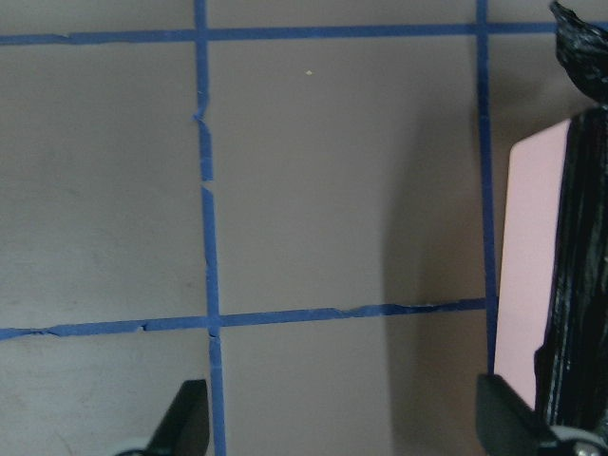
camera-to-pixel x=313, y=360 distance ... 14.6 inches
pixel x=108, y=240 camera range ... 14.1 inches
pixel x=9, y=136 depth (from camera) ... 13.8 inches
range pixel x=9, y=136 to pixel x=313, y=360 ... 12.1 inches
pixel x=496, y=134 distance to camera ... 14.5 inches
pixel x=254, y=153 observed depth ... 14.2 inches
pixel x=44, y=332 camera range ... 14.2 inches
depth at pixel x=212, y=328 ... 14.5 inches
